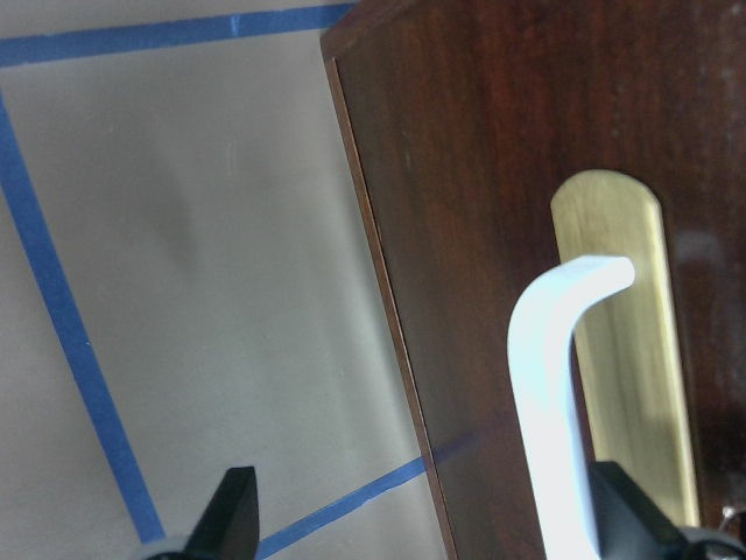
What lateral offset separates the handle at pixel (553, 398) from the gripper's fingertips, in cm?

3.0 to the right

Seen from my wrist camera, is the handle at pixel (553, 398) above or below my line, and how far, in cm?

3.3 up

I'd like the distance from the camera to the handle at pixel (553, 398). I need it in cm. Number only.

13.0

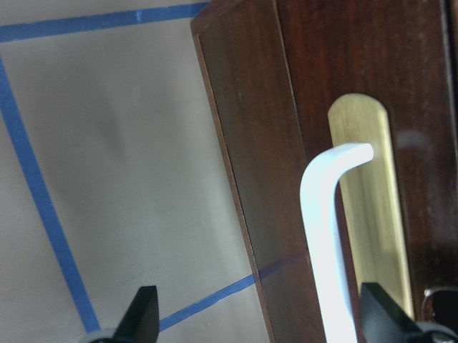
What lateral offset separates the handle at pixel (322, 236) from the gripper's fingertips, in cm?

2.4 to the right

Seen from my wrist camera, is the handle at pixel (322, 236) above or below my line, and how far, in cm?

3.5 up

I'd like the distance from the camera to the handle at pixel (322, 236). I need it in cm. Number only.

13.2

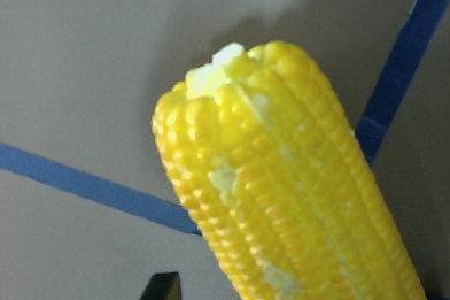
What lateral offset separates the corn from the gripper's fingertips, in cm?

1.3 to the left

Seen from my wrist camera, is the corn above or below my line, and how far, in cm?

2.9 up

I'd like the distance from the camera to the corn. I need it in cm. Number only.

13.3

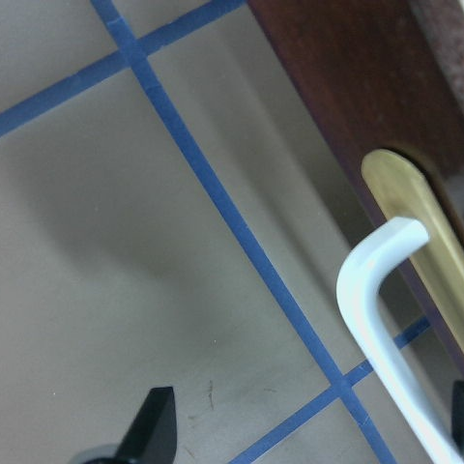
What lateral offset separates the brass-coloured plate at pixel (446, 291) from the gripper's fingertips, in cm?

4.8 to the right

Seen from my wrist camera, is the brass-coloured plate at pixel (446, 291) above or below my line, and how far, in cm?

3.7 up

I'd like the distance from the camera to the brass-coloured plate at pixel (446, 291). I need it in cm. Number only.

15.7

